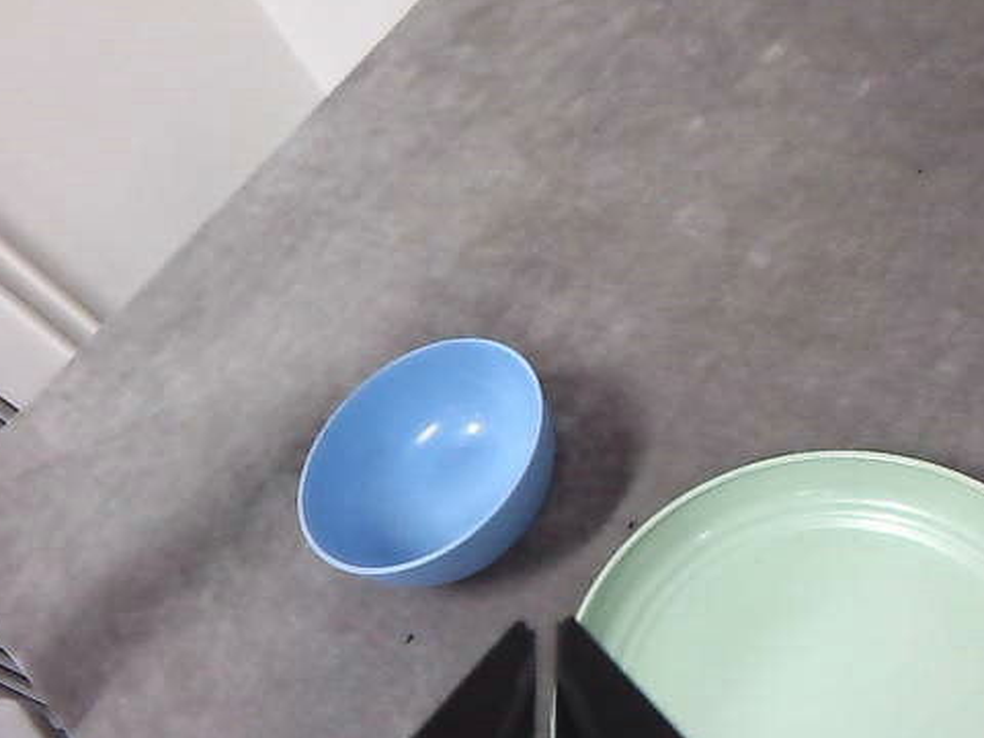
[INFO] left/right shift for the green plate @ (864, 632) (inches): right: 4.8
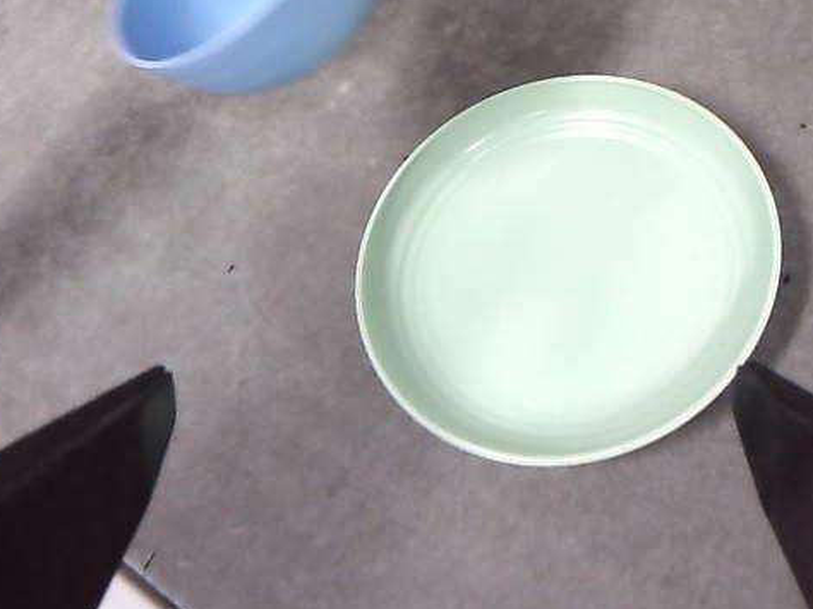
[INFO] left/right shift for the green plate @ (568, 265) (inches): right: 2.2
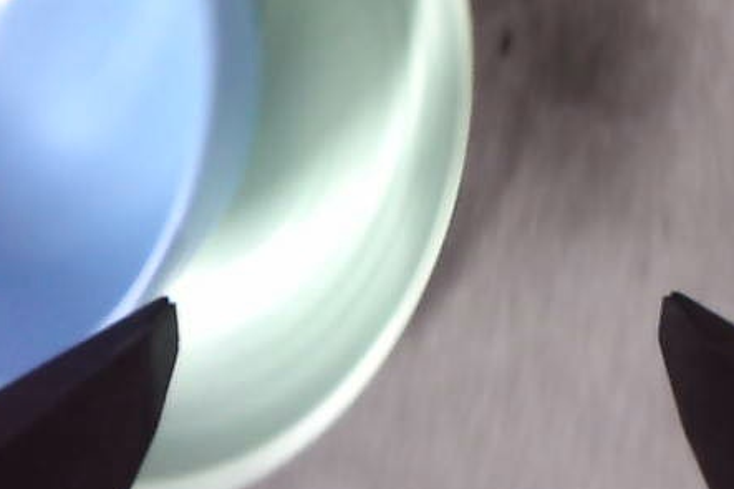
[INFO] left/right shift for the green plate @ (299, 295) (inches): left: 1.2
